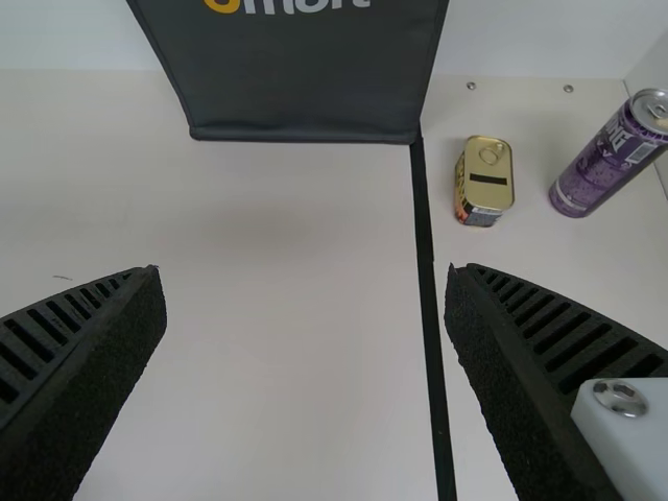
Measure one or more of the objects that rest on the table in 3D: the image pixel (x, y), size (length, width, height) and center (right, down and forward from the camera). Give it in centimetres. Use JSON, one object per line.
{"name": "gold tin can", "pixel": [484, 177], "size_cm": [10.1, 6.1, 4.9], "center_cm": [17.2, -7.7, 48.6]}

